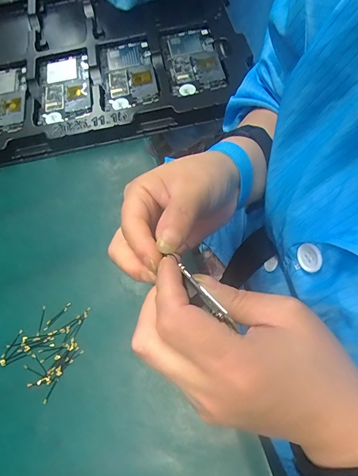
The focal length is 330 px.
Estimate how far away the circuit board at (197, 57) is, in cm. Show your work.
Endpoints: (185, 30), (200, 92)
Real size ≈ 8.2 cm
Size in the image = √((200 - 185)² + (92 - 30)²) = 64 px
Depth = focal length · real size / size in the image = 330 · 8.2 / 64 = 42.3 cm
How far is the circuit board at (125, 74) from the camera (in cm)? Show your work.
Endpoints: (119, 43), (133, 107)
Real size ≈ 8.5 cm
Size in the image = √((133 - 119)² + (107 - 43)²) = 66 px
Depth = focal length · real size / size in the image = 330 · 8.5 / 66 = 42.5 cm
